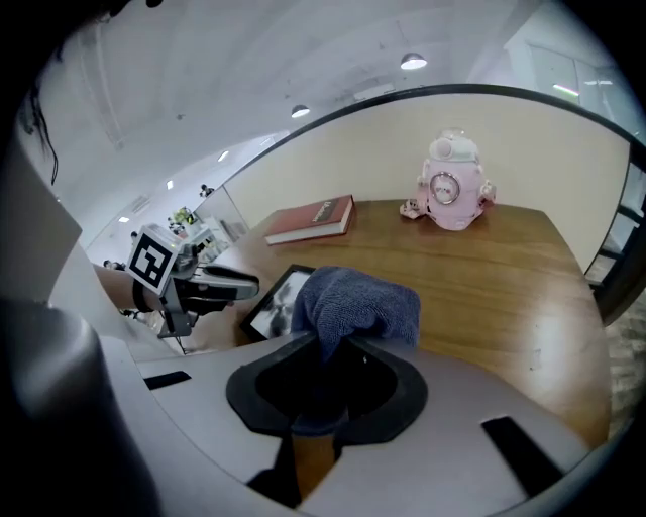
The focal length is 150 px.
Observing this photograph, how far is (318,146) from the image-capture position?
415 millimetres

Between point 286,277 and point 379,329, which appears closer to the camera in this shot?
point 379,329

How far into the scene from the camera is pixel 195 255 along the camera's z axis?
0.647ft

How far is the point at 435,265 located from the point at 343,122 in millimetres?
413

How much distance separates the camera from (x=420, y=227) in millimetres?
286

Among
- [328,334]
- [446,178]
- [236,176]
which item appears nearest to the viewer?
[328,334]

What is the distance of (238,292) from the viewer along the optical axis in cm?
20.2

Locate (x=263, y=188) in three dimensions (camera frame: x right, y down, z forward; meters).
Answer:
(-0.336, -0.336, 0.682)

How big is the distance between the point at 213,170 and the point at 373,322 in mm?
5716

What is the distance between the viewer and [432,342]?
13.4 cm

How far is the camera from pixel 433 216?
0.277m

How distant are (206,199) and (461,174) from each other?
1849 millimetres

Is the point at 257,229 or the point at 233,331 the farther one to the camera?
the point at 257,229

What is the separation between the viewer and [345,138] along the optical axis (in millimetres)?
361

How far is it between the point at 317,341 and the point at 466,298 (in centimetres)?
19.1

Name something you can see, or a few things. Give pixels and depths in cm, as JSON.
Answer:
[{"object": "cloth", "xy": [358, 309], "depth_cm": 9.4}]

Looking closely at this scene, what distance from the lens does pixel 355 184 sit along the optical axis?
0.444 meters

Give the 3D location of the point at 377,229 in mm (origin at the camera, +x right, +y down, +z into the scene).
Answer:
(101, -58, 327)
